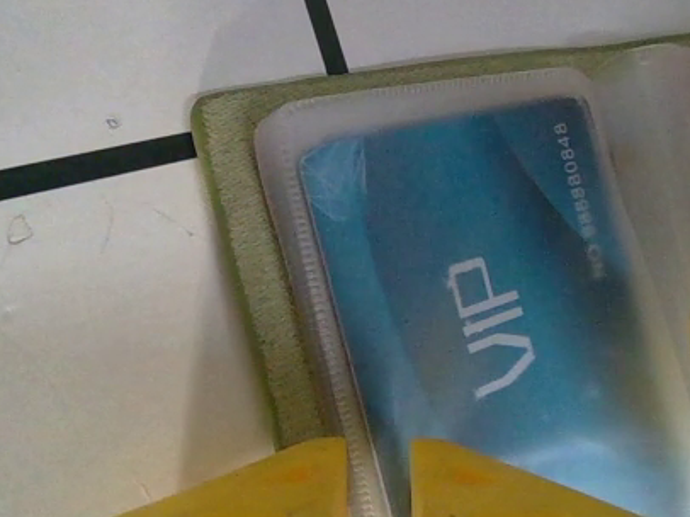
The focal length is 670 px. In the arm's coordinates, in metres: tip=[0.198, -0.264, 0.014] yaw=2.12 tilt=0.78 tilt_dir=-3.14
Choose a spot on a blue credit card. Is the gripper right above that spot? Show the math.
Blue credit card: pixel (471, 237)
Where the gripper would land: (372, 472)
Offset right in the image ≈ 0.015 m
Offset up in the image ≈ 0.034 m
Image right, in the arm's axes = (cos(yaw), sin(yaw)) = (cos(2.12), sin(2.12)) = (-0.522, 0.853)
Image up, in the arm's axes = (-sin(yaw), cos(yaw)) = (-0.853, -0.522)
Move = offset right × image right + offset up × image up = 0.015 × (-0.522, 0.853) + 0.034 × (-0.853, -0.522) = (-0.037, -0.005) m
Target = tip + move = (0.198, -0.264) + (-0.037, -0.005) = (0.161, -0.269) m
Distance to move = √((-0.037)² + (-0.005)²) = 0.037 m
Lined up (within 0.02 m)? 0.037 ≥ 0.02, so no
